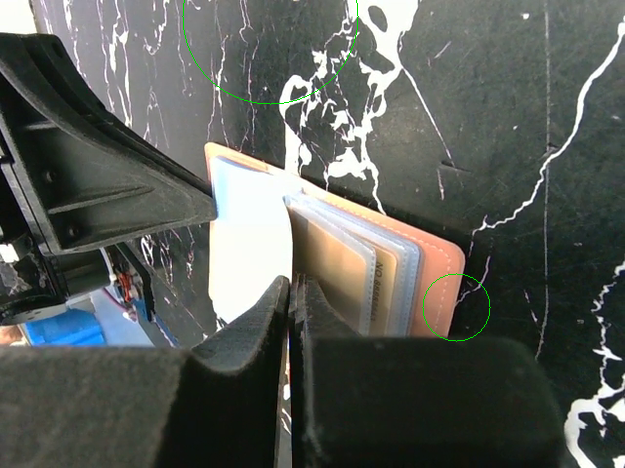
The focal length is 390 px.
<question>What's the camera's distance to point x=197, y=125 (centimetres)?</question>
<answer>It's about 22.3cm away.</answer>
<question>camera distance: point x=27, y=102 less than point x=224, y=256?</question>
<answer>yes</answer>
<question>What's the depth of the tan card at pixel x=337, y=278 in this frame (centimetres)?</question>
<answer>About 15.8cm.</answer>
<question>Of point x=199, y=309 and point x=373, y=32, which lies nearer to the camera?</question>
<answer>That's point x=373, y=32.</answer>
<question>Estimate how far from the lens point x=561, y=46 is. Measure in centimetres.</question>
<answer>It's 8.6cm away.</answer>
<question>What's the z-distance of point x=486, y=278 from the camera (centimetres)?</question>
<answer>Around 11.6cm.</answer>
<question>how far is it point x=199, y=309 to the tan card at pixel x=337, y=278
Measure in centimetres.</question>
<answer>It's about 18.6cm.</answer>
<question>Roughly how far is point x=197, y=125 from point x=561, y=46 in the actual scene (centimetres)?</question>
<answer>That's roughly 18.5cm.</answer>
